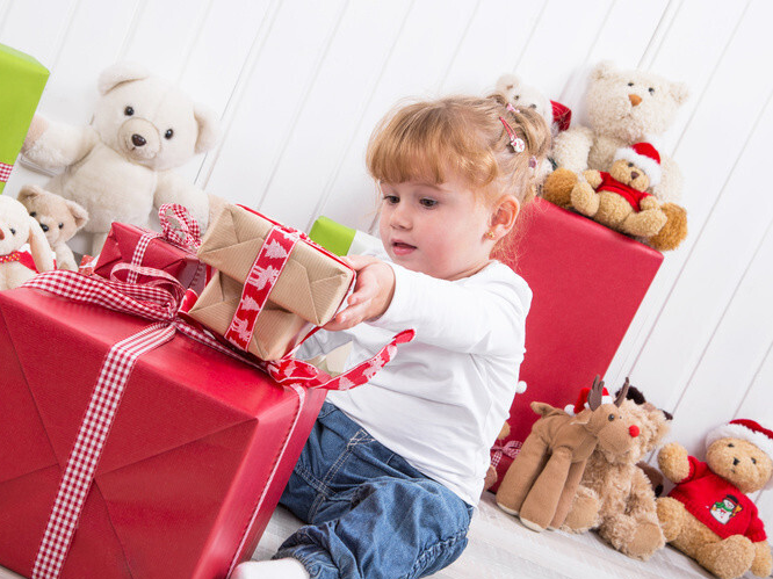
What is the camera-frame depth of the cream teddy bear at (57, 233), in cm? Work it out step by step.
Edge pixels: (27, 184), (77, 270)
True size across the view ≈ 19.1 cm
Apparent size = √((77 − 27)² + (270 − 184)²) = 99 px
Focal length ≈ 820 px
Depth = focal length × true size ÷ apparent size = 820 × 19.1 ÷ 99 = 158.2 cm
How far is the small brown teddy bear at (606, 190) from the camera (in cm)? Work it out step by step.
Edge pixels: (547, 177), (684, 239)
True size across the view ≈ 31.0 cm
Apparent size = √((684 − 547)² + (239 − 177)²) = 150 px
Depth = focal length × true size ÷ apparent size = 820 × 31.0 ÷ 150 = 169.5 cm
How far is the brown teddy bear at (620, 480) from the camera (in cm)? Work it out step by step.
Edge pixels: (664, 411), (611, 546)
True size across the view ≈ 28.5 cm
Apparent size = √((664 − 611)² + (546 − 411)²) = 145 px
Depth = focal length × true size ÷ apparent size = 820 × 28.5 ÷ 145 = 161.2 cm
